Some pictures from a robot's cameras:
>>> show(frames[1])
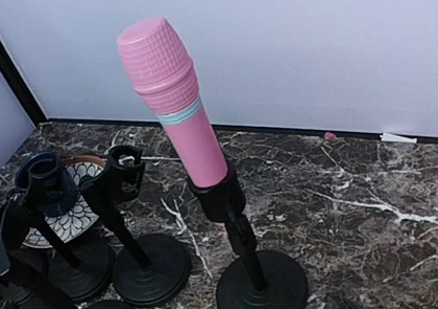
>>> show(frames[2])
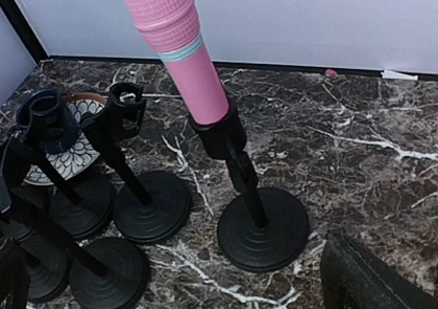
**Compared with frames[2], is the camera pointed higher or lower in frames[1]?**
higher

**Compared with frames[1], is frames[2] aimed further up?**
no

